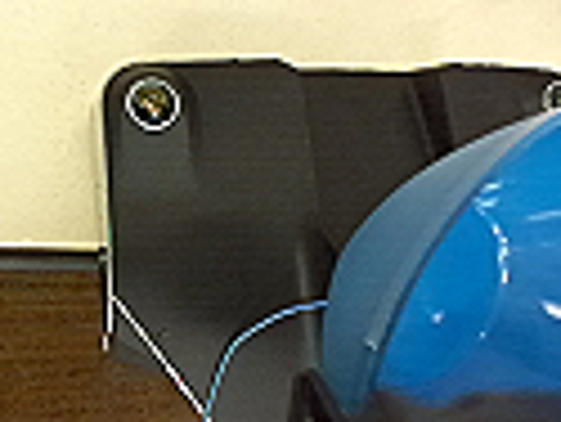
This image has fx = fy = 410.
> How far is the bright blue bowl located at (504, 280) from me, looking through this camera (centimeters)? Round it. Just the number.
19
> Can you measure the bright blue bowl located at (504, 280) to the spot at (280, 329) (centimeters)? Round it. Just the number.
26
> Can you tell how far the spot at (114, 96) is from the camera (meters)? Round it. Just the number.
0.42
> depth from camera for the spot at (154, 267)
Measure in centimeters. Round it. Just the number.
40
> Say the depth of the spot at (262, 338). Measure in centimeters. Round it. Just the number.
41
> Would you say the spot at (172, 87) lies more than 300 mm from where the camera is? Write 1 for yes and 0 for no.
1
